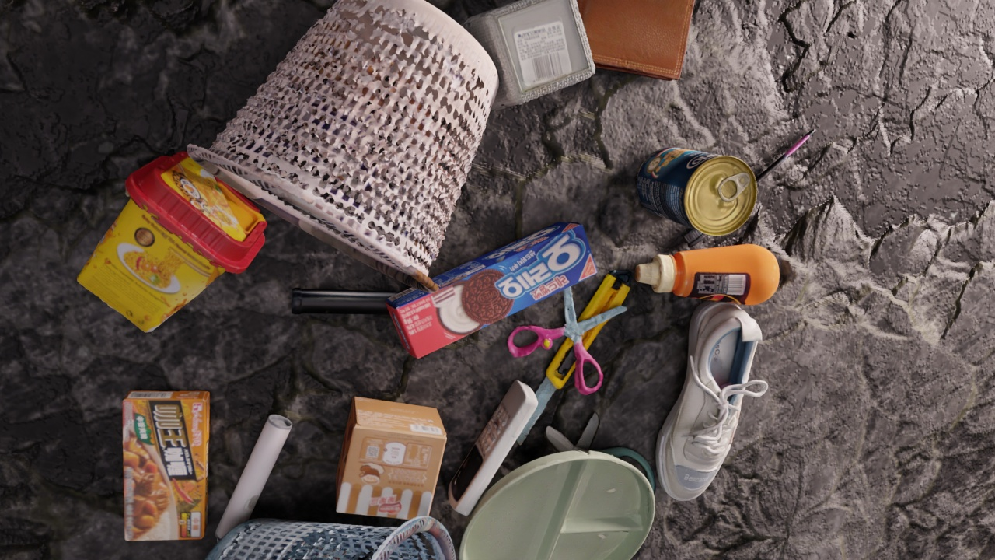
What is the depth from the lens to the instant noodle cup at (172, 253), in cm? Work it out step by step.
Opposite edges: (228, 185), (126, 318)
Real span across the view ≈ 14.7 cm
Apparent span = √((228 − 126)² + (318 − 185)²) = 168 px
Focal length ≈ 710 px
Distance from the camera = focal length × real span ÷ apparent span = 710 × 14.7 ÷ 168 = 62.1 cm
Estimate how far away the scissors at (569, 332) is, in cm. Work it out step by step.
Opposite edges: (507, 343), (603, 377)
Real span across the view ≈ 10.9 cm
Apparent span = √((603 − 507)² + (377 − 343)²) = 102 px
Distance from the camera = focal length × real span ÷ apparent span = 710 × 10.9 ÷ 102 = 75.9 cm
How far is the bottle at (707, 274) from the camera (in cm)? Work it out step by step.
Opposite edges: (635, 274), (780, 274)
Real span across the view ≈ 15.7 cm
Apparent span = 780 − 635 = 145 px
Distance from the camera = focal length × real span ÷ apparent span = 710 × 15.7 ÷ 145 = 76.9 cm
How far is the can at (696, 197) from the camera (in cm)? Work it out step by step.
Opposite edges: (636, 190), (757, 190)
Real span across the view ≈ 12.1 cm
Apparent span = 757 − 636 = 121 px
Distance from the camera = focal length × real span ÷ apparent span = 710 × 12.1 ÷ 121 = 71.0 cm
